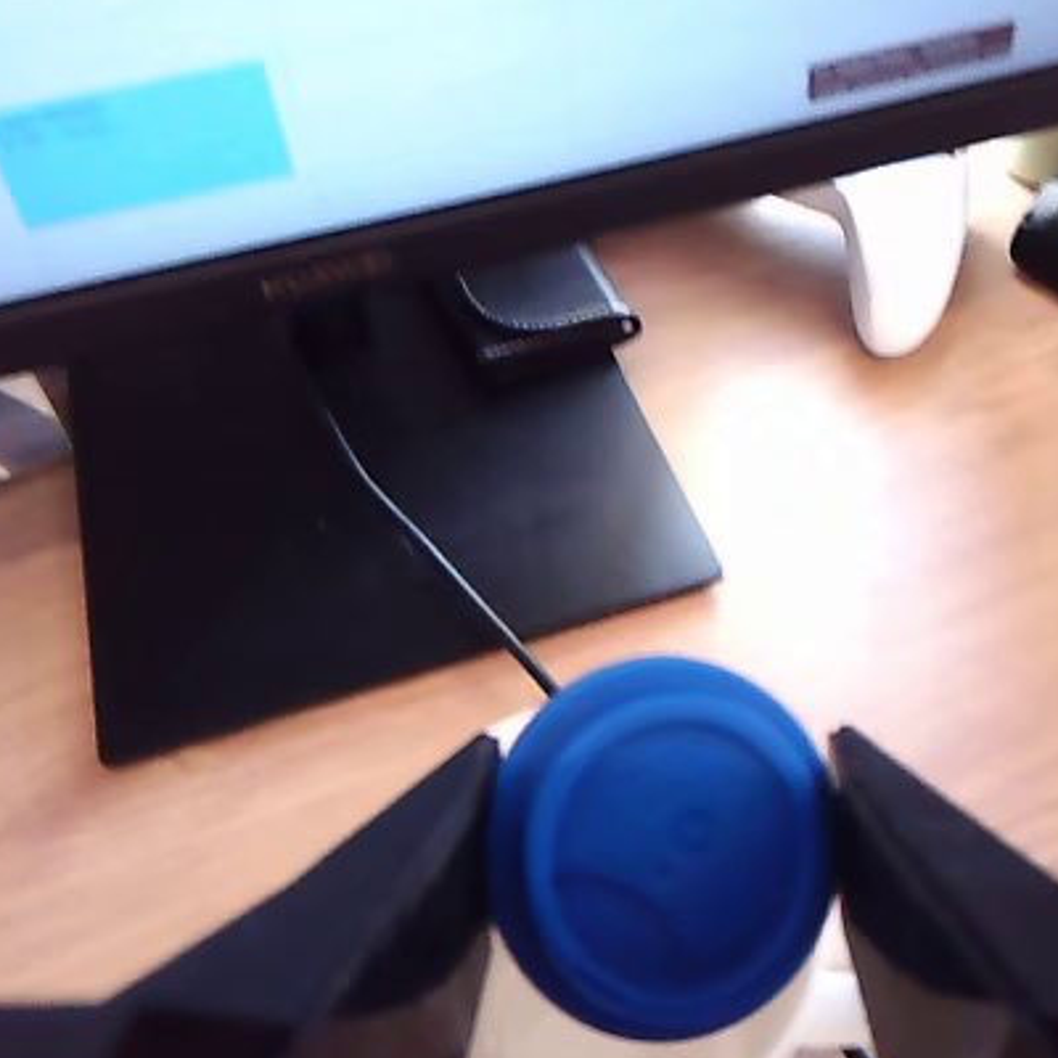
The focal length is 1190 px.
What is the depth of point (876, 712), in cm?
33.8
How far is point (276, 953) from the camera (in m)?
0.086
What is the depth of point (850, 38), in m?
0.305
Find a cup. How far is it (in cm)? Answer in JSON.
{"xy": [665, 969], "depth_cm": 10.9}
